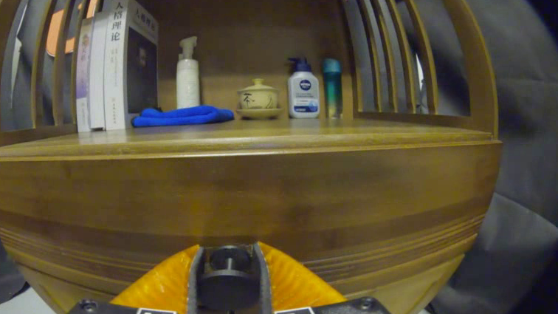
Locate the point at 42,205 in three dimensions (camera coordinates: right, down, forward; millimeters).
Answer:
(-176, 46, 108)

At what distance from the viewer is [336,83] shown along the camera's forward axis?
465mm

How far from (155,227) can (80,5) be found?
453mm

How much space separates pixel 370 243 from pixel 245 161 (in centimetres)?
11.5

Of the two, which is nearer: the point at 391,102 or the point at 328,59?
the point at 391,102

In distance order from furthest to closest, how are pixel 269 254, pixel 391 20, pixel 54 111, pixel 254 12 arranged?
1. pixel 254 12
2. pixel 391 20
3. pixel 54 111
4. pixel 269 254

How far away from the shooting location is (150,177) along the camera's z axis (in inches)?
4.85

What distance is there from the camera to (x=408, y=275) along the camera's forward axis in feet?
0.564

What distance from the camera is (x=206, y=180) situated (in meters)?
0.129

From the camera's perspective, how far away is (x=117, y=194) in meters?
0.121

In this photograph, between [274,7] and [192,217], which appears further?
[274,7]

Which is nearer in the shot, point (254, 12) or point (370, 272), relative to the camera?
point (370, 272)

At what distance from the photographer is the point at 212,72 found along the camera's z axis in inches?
17.47

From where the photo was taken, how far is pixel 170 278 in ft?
0.301

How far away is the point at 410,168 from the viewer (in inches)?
5.82

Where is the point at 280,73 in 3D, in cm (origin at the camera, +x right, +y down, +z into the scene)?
(0.8, -19.6, 46.4)

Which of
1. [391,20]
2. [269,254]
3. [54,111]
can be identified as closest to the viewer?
[269,254]

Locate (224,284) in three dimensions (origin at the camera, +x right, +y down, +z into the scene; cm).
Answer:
(-2.4, 7.2, 9.9)

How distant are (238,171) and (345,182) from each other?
0.216ft

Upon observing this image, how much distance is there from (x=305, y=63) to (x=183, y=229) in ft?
1.375

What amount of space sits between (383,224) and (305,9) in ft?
1.699

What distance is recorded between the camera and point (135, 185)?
0.122 m
